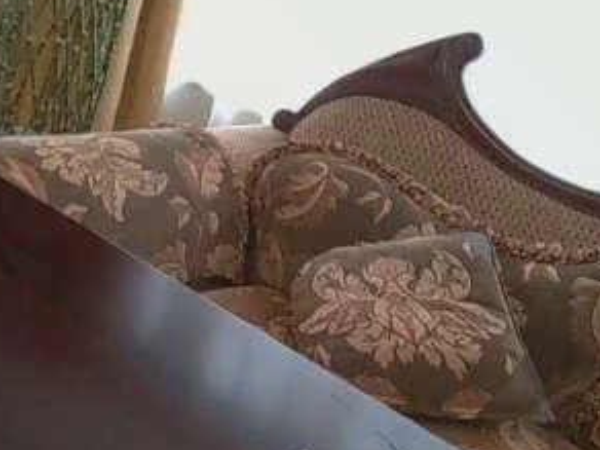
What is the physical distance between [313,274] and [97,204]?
1.179 feet

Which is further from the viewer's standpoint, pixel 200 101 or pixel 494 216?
pixel 200 101

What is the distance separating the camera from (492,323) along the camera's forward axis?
1200 mm

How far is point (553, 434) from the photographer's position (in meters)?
1.195

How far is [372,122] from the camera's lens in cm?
163.8

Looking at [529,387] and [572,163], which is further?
[572,163]

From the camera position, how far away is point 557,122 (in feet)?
5.292

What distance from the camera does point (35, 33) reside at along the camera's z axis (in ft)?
6.483

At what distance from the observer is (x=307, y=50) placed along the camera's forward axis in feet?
7.974

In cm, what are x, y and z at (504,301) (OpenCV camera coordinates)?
(30.6, 11.9, 126.6)

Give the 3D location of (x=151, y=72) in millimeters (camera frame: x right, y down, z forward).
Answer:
(-485, -486, 2645)

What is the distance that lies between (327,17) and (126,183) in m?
1.241

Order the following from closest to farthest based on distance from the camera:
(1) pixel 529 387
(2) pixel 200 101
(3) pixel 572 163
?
(1) pixel 529 387
(3) pixel 572 163
(2) pixel 200 101

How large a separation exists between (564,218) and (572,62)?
1.072 ft

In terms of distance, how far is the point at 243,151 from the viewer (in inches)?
62.06

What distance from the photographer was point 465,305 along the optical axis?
121.5 centimetres

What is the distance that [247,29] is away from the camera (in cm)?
255.0

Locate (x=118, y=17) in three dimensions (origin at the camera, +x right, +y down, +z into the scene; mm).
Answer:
(-452, -509, 2027)

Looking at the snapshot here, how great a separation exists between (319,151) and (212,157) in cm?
19.4

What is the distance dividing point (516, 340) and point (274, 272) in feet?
1.475

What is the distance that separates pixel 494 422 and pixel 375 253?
1.114ft

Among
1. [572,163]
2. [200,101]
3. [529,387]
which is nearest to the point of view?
[529,387]
